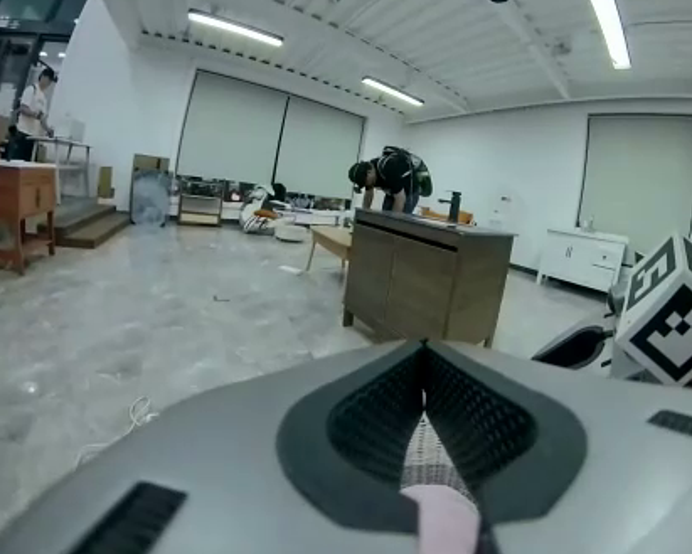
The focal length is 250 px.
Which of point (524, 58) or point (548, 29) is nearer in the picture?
point (548, 29)

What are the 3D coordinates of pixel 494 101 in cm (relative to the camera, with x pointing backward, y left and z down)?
(-301.5, -231.7, -284.2)

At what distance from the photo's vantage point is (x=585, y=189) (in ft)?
7.585

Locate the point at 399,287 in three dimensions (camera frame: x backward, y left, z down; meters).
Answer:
(-1.185, -0.247, 0.052)

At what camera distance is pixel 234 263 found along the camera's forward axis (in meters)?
2.621

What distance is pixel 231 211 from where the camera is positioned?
4.419m

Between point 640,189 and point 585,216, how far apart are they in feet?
2.792

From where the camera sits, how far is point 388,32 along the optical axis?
2.172 m

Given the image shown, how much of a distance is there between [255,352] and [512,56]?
382.8 centimetres

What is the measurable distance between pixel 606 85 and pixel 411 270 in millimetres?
3722

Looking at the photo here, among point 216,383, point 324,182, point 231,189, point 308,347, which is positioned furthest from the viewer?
point 324,182

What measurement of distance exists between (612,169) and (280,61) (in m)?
5.486

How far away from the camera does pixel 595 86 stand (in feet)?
5.318

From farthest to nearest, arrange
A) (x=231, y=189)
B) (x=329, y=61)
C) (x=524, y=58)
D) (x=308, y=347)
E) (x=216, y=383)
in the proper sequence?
(x=231, y=189), (x=329, y=61), (x=524, y=58), (x=308, y=347), (x=216, y=383)

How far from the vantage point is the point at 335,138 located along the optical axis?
4.899m

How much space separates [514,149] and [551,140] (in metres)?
0.625

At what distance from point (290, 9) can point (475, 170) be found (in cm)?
371.9

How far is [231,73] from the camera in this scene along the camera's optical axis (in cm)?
355.3

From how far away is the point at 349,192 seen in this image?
549.5 cm

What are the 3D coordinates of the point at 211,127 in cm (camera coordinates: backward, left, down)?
(-388.8, 247.2, -240.2)

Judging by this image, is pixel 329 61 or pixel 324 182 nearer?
pixel 329 61

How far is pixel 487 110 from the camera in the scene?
10.346ft

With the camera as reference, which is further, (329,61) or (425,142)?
(425,142)
